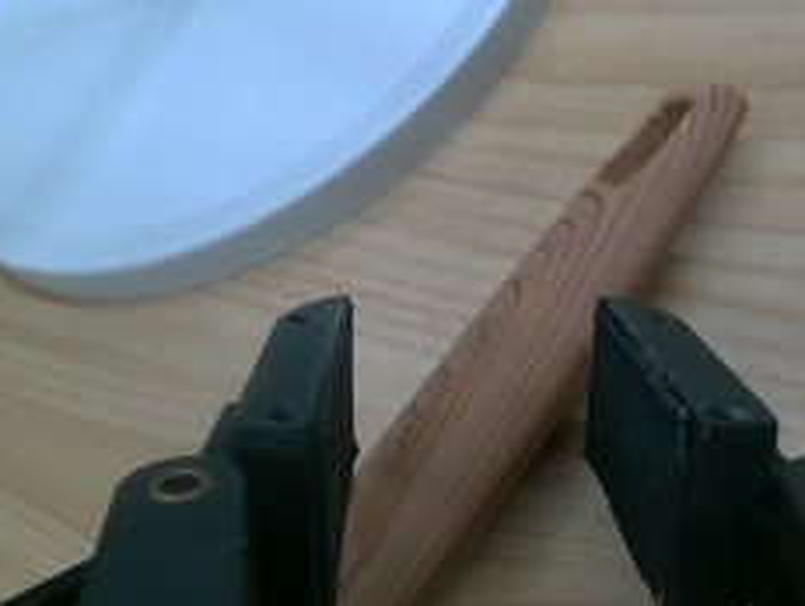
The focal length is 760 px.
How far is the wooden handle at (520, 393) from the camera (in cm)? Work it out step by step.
True size ≈ 2.0 cm
Edges: (455, 344), (556, 420)
Size in pixels = sqrt((556 - 455)^2 + (420 - 344)^2) = 126 px
Depth = focal length * true size / size in pixels = 760 * 2.0 / 126 = 12.1 cm
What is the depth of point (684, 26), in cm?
15.7
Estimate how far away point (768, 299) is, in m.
0.13
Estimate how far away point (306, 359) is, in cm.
8.5
